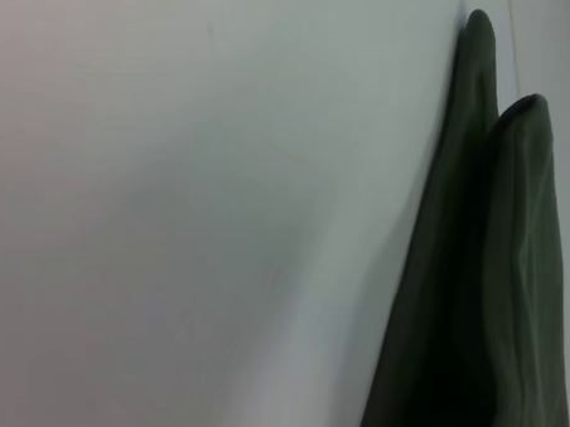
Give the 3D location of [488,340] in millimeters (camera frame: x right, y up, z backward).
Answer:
(62, -39, -234)

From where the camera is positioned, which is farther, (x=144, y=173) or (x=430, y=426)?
(x=430, y=426)

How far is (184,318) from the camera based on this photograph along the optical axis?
0.130 m

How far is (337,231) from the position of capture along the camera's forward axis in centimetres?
18.7

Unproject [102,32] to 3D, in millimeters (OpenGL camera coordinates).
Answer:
(-26, 26, -112)

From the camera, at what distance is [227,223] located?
0.465 feet

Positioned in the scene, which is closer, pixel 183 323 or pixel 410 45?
pixel 183 323

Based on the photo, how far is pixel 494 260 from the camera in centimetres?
24.6

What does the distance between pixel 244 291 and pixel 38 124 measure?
2.30 inches

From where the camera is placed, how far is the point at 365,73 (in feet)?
0.661

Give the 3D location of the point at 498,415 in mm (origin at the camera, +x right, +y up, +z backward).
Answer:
(62, -59, -225)

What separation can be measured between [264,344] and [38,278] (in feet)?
0.205

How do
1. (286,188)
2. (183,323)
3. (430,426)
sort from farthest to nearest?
(430,426), (286,188), (183,323)

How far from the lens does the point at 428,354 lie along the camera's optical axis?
23.3 centimetres

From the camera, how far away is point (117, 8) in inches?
4.50

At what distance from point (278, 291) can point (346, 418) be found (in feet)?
0.169

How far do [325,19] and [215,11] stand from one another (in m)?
0.048

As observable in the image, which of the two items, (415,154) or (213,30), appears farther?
(415,154)

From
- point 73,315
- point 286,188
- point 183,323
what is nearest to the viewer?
point 73,315

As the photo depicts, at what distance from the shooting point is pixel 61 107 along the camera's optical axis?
10.5 cm

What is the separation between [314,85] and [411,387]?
0.327 ft

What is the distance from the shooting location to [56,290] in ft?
0.344
